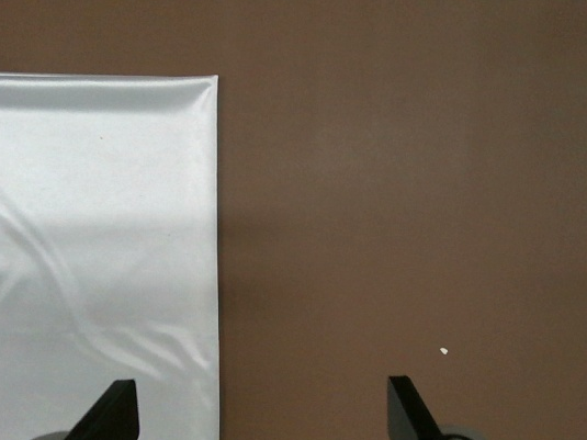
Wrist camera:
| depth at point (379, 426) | 575 millimeters |
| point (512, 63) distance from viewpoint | 540 millimeters |
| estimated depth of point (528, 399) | 574 millimeters |
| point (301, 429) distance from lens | 575 millimeters |
